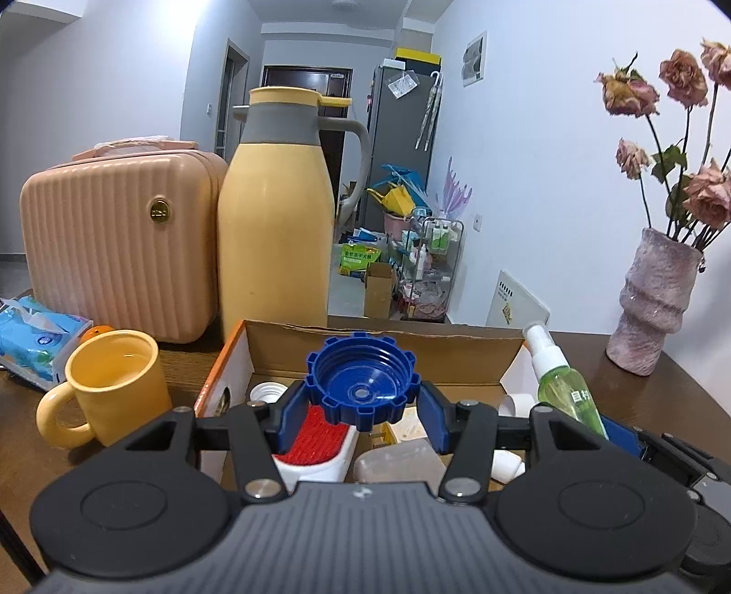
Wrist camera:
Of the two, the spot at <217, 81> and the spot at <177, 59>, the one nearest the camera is the spot at <177, 59>.
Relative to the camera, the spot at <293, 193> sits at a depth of 0.33m.
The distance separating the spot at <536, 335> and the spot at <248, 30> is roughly 4.28m.
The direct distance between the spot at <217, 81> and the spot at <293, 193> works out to 3.15m.
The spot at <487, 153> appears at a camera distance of 1.63m.
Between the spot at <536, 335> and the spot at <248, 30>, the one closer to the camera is the spot at <536, 335>.
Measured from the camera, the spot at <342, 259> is 2.74m away.
